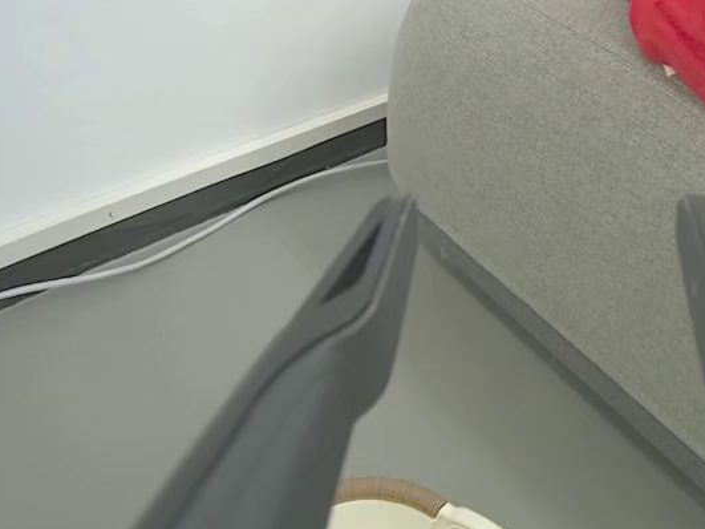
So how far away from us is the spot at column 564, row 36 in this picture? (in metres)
Roughly 0.363 metres from the viewpoint.
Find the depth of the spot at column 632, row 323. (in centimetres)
The depth is 38.1 centimetres.
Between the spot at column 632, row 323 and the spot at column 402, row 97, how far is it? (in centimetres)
I get 24.1 centimetres.
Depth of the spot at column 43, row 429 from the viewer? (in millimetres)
The spot at column 43, row 429 sits about 524 millimetres away.
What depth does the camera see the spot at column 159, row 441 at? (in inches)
Maybe 20.3 inches.
